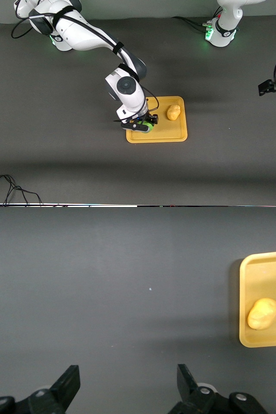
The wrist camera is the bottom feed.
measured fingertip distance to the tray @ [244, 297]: 43.2 cm
